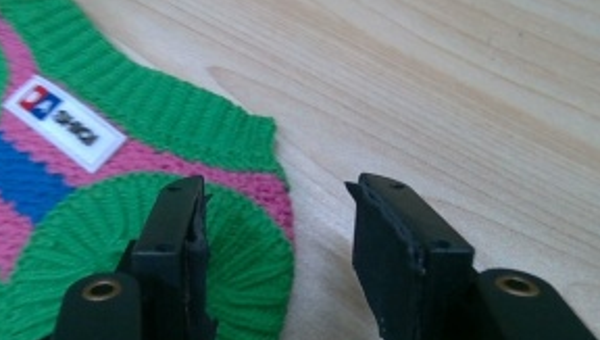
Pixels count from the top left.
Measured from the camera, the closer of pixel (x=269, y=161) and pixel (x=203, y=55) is pixel (x=269, y=161).
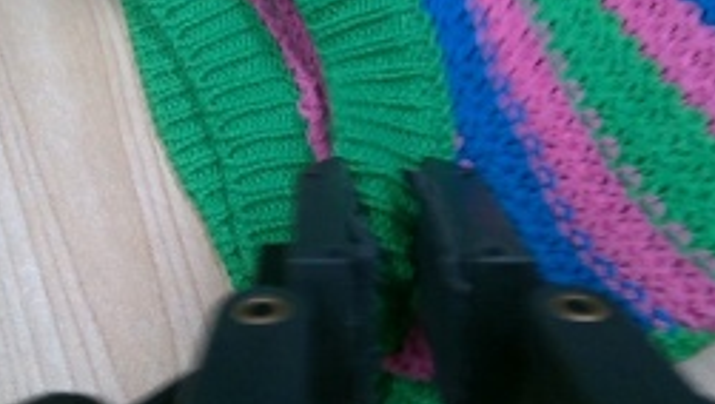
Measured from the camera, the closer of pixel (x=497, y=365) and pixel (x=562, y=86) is pixel (x=497, y=365).
